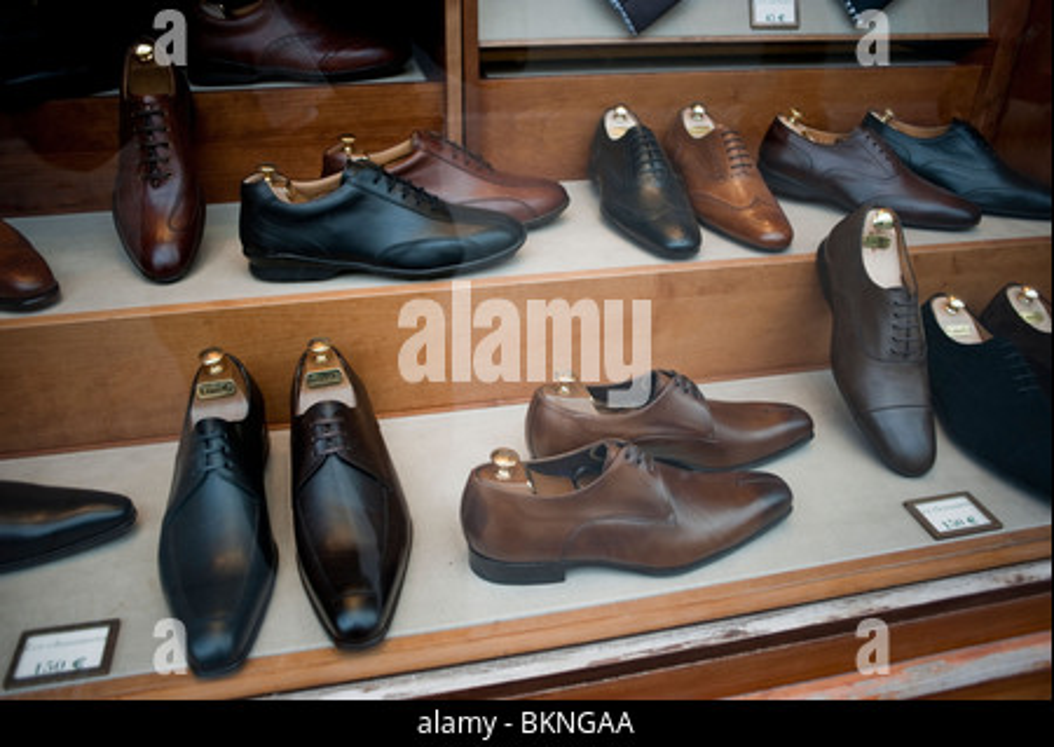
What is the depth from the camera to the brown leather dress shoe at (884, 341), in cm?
91.6
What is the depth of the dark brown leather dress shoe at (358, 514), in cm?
75.3
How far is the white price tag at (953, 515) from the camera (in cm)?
79.7
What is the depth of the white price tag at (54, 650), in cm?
64.4
